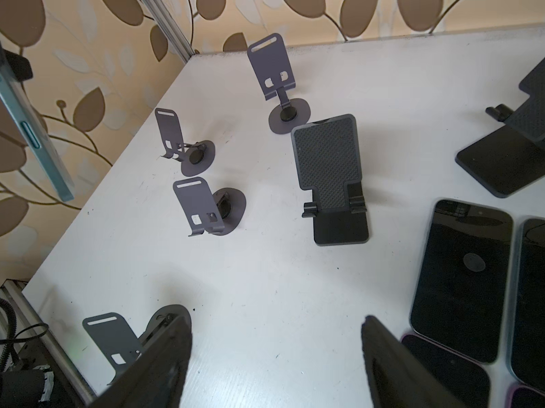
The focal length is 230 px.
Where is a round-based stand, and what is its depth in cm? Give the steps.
Pixel: (280, 125)
Edges: (269, 125), (309, 107)
Apparent span = √((309 - 269)² + (125 - 107)²) = 44 px
Actual span ≈ 8.3 cm
Distance from the camera = focal length × actual span / apparent span = 230 × 8.3 / 44 = 43.4 cm
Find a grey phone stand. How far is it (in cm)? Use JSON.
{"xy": [196, 159], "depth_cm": 47.3}
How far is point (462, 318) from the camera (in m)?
0.224
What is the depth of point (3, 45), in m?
0.446
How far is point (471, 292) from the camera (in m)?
0.230
